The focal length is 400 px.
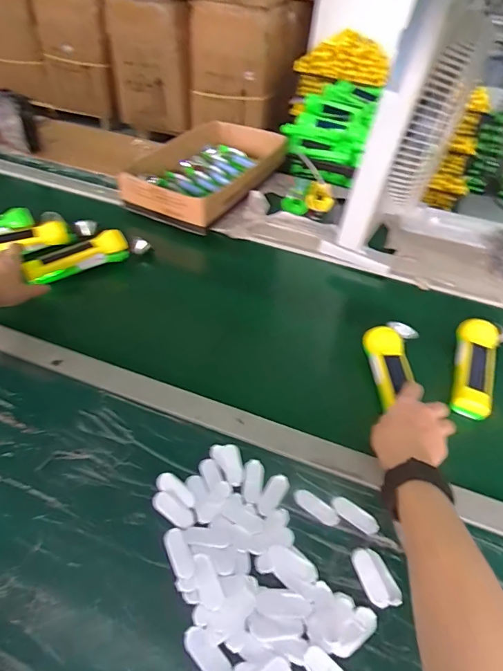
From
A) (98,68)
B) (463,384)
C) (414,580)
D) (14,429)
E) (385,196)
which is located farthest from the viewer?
(98,68)

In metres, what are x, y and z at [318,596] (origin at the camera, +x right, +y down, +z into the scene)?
(0.063, 0.248, 0.384)

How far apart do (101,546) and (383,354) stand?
422 mm

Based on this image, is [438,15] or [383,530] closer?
[383,530]

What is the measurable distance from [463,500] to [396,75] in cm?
55.8

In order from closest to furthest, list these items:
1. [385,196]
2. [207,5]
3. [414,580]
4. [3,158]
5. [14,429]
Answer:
[414,580], [14,429], [385,196], [3,158], [207,5]

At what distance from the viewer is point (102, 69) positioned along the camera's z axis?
2366mm

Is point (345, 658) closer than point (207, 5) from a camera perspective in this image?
Yes

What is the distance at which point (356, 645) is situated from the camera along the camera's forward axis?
36.0cm

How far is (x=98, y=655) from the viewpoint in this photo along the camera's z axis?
34.8 centimetres

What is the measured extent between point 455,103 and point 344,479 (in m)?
0.563

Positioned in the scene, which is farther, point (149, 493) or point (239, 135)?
point (239, 135)

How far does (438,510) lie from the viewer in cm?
33.3

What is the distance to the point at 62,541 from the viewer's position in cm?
40.3

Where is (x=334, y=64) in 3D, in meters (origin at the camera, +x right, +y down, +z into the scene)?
(0.454, -1.473, 2.199)

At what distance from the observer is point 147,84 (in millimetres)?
2418

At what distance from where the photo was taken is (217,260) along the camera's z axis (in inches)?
31.99

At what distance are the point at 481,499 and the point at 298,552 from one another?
23.3cm

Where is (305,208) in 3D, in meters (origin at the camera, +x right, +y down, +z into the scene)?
(0.118, -0.275, 0.877)

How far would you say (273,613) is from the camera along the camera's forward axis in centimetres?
36.8

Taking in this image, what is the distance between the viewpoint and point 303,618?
14.53 inches

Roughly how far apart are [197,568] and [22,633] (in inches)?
6.16

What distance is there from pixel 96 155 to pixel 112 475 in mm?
978
